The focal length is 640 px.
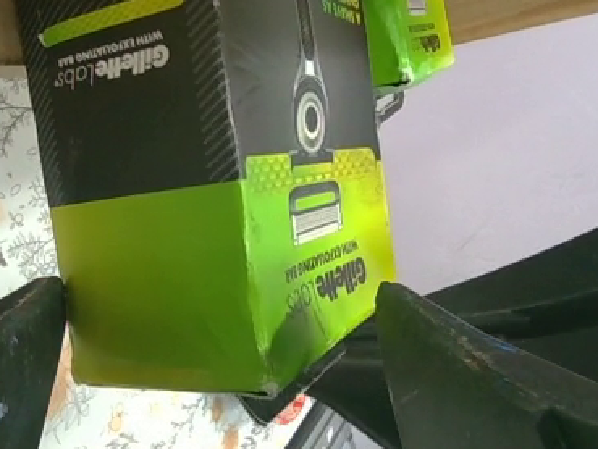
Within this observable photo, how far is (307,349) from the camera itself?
143mm

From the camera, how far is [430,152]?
694 mm

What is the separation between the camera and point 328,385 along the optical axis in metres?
0.200

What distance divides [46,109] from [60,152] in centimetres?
1.1

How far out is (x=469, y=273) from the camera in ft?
2.364

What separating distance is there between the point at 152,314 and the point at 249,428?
53.5 centimetres

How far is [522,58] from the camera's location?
636mm

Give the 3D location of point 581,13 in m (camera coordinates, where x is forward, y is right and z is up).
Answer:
(0.358, 0.151, 0.114)

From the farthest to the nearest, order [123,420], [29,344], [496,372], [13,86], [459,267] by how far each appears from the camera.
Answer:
[459,267], [123,420], [13,86], [29,344], [496,372]

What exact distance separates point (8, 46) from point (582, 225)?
632 millimetres

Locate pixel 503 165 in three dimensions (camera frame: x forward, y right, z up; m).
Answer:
(0.672, 0.206, 0.060)

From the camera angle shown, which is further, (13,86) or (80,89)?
(13,86)

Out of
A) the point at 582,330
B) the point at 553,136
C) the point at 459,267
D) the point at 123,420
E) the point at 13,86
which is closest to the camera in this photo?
the point at 582,330

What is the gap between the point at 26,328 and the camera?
0.390ft

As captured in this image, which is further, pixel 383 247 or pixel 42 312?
pixel 383 247

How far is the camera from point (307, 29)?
0.516 ft

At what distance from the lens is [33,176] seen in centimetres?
40.8

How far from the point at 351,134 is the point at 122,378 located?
3.58 inches

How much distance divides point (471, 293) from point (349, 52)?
0.278ft

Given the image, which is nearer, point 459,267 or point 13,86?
point 13,86

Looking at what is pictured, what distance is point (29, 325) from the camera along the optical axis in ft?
0.394

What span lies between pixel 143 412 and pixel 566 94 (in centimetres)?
48.6

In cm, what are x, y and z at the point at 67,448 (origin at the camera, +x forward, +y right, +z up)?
(41.4, -15.7, -15.2)
